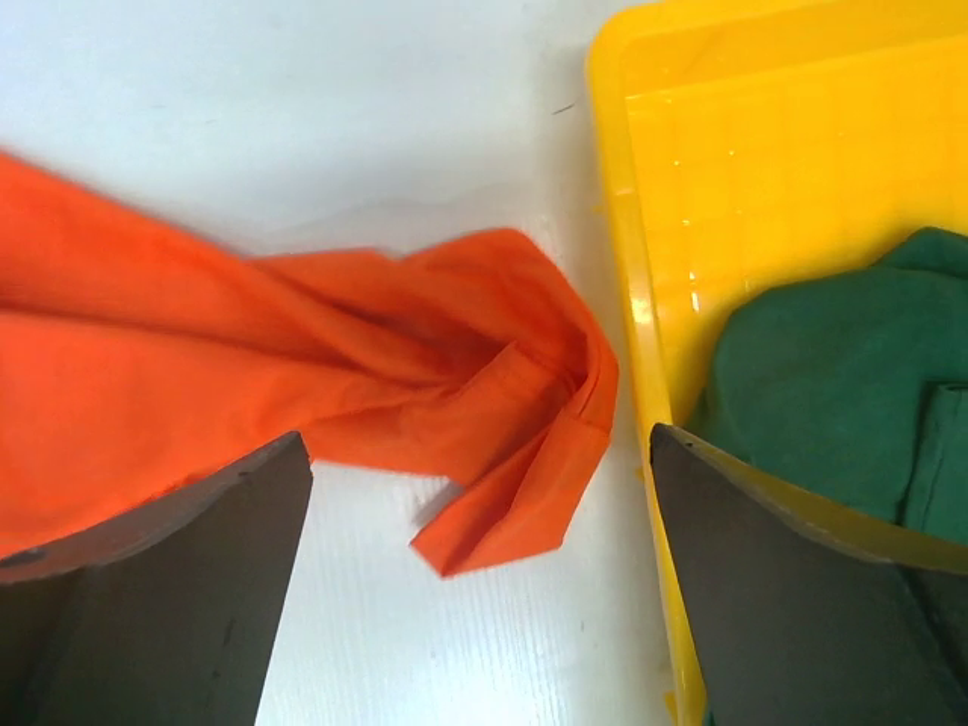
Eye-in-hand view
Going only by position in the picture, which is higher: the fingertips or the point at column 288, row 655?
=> the fingertips
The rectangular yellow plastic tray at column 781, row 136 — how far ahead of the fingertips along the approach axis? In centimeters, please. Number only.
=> 17.7
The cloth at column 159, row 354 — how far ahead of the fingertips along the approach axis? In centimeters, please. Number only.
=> 8.4
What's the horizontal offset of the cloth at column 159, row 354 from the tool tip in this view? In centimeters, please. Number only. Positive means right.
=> -14.0
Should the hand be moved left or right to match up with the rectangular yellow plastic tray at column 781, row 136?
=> right
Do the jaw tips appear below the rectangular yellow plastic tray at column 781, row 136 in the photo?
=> yes
